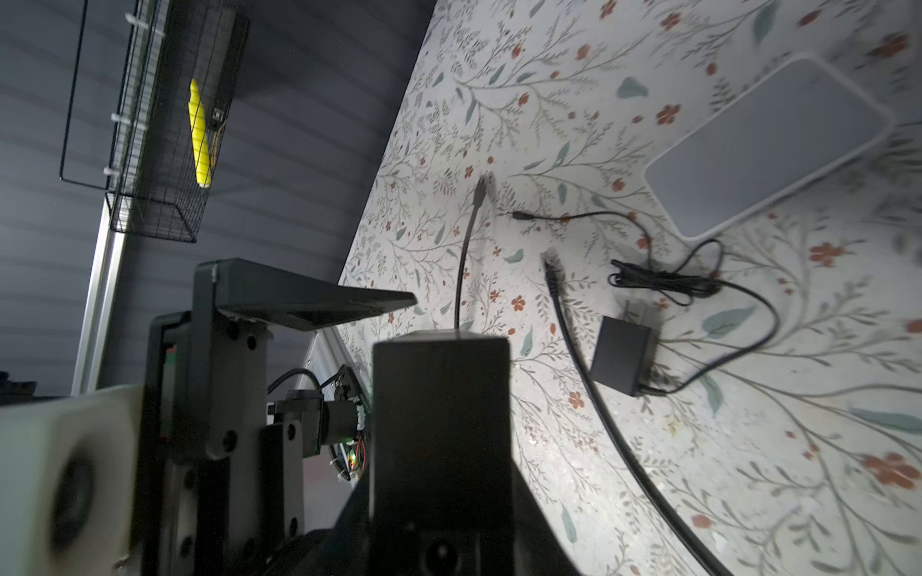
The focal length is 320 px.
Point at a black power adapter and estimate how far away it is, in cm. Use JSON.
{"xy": [625, 346], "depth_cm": 23.9}
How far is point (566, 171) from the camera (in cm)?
33.0
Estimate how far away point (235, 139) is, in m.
0.56
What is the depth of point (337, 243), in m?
0.74
